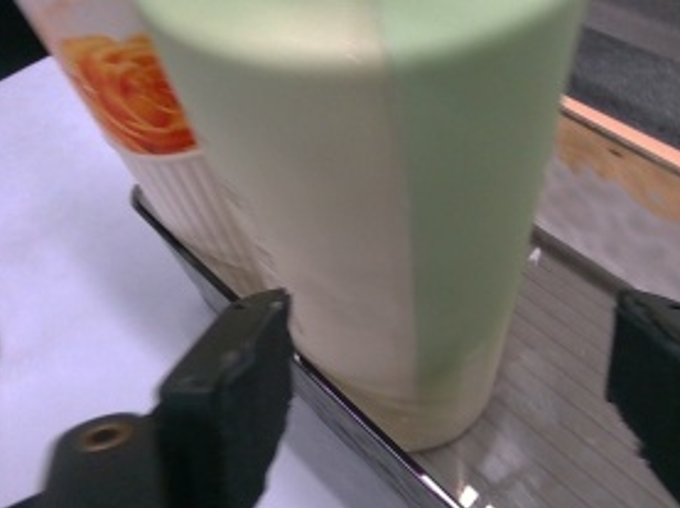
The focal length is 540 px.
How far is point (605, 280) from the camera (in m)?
0.263
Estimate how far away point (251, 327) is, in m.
0.083
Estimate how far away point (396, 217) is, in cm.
10.4
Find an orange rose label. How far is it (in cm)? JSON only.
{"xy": [114, 67], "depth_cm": 13.2}
